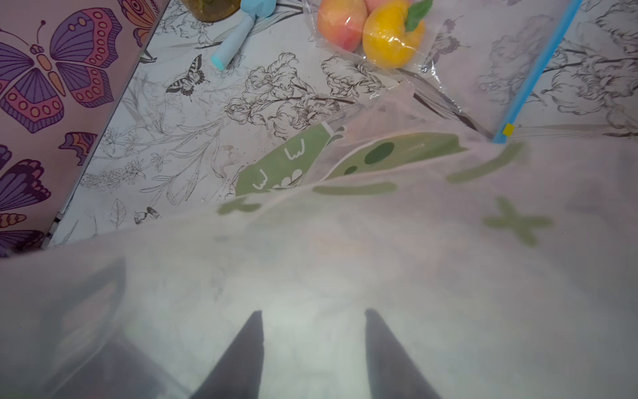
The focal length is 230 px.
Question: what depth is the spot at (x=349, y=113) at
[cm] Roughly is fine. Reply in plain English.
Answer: From the lens, the spot at (x=349, y=113) is about 33 cm away.

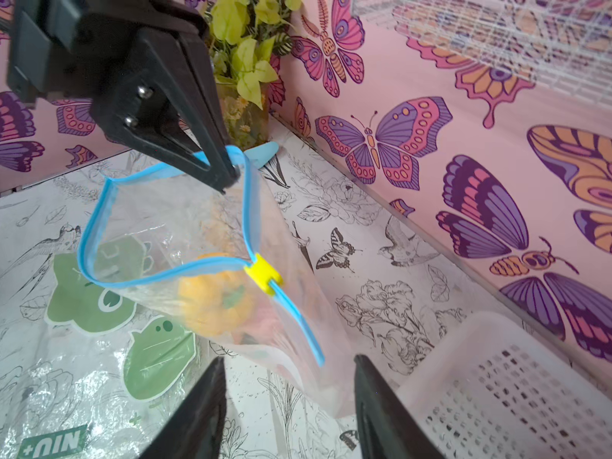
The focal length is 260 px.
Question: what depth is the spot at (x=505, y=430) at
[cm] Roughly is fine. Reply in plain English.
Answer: From the lens, the spot at (x=505, y=430) is about 34 cm away.

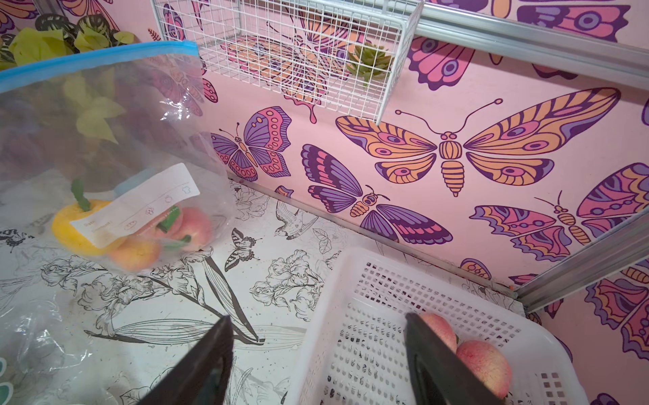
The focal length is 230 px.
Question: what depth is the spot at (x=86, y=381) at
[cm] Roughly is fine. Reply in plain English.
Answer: From the lens, the spot at (x=86, y=381) is about 31 cm away.

